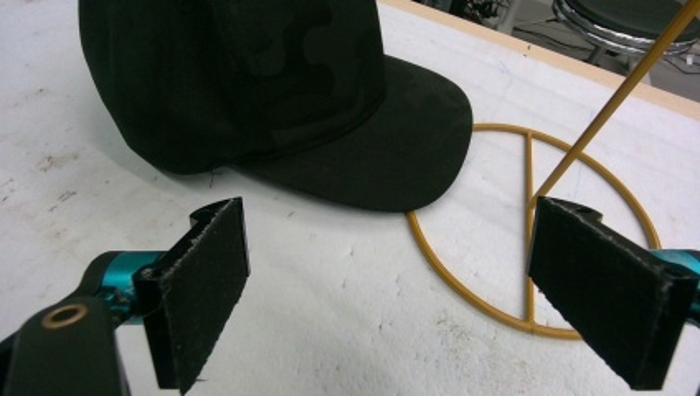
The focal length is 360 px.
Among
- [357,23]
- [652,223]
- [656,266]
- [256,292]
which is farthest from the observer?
[652,223]

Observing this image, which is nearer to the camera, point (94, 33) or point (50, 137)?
point (94, 33)

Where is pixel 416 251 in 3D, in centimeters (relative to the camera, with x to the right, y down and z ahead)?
(3.8, 3.0, 20.0)

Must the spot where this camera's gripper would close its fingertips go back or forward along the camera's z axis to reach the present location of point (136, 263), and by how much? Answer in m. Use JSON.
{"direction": "back", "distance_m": 0.038}

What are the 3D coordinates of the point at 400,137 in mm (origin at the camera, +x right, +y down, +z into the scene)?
(35, -41, 246)

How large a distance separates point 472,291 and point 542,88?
0.225 metres

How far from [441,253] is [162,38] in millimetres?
179

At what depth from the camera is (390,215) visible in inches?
8.41

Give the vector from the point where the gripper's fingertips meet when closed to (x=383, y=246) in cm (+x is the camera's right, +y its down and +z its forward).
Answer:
(1.0, 2.1, 8.7)

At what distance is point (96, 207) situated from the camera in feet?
0.643

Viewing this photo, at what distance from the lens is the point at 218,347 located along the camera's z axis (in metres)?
0.159

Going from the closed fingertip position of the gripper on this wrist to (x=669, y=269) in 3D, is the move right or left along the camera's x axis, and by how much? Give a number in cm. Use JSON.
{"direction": "right", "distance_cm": 4.8}

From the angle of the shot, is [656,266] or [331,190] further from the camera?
[331,190]

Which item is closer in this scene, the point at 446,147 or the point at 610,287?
the point at 610,287

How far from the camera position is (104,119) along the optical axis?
9.38 inches

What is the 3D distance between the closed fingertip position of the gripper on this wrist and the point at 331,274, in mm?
83

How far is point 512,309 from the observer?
0.606 feet

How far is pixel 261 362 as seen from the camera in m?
0.157

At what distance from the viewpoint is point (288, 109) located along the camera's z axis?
19.5cm

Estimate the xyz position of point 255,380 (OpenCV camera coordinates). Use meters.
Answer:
(-0.040, 0.078, 0.152)

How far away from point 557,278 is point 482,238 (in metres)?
0.126

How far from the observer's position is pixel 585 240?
0.079 meters

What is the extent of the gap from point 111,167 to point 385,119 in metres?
0.177

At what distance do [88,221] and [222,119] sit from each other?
91 mm

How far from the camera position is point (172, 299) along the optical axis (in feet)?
0.213

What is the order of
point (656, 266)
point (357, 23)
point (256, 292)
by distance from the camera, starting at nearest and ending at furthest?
point (656, 266) → point (256, 292) → point (357, 23)

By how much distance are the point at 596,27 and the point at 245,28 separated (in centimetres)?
93.6
